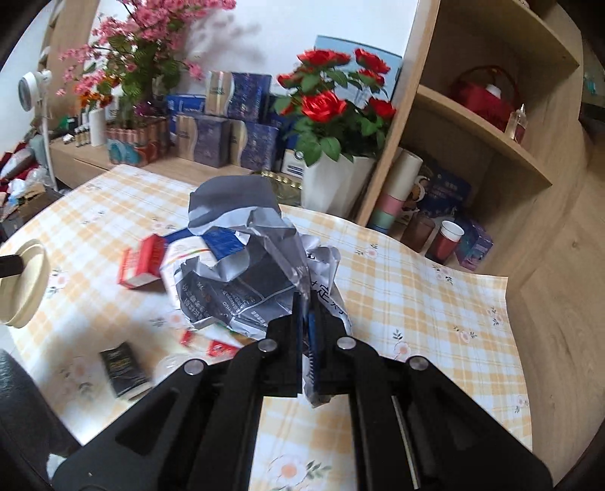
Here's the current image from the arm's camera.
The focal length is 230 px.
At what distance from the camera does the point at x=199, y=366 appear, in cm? 6
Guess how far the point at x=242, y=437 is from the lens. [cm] 4
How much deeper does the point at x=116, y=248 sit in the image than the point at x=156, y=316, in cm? 6
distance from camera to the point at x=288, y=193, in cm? 67
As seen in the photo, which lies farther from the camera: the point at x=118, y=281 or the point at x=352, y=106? point at x=352, y=106
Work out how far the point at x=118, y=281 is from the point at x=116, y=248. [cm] 10
